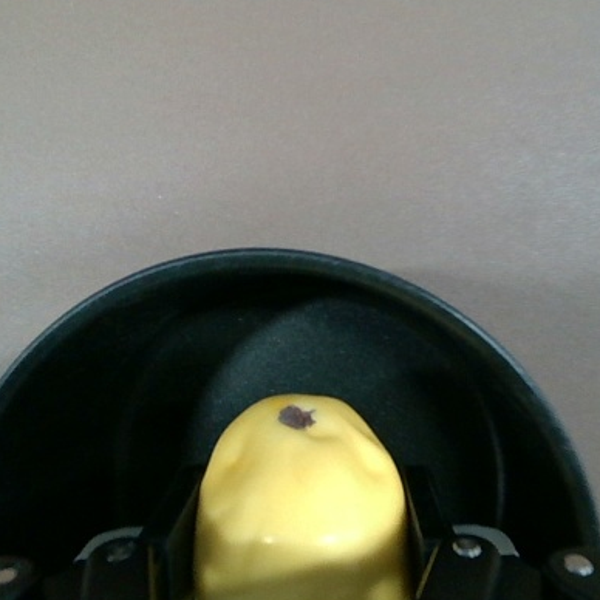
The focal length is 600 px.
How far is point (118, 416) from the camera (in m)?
0.224
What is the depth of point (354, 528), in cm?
11.5
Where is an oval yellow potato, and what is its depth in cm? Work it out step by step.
Pixel: (302, 506)
Edges: (197, 519), (405, 519)
Span in the image = 405 - 197 = 208 px
Real span: about 4.3 cm
Distance from the camera = focal length * real span / span in the image = 600 * 4.3 / 208 = 12.4 cm
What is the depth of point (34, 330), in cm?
24.2
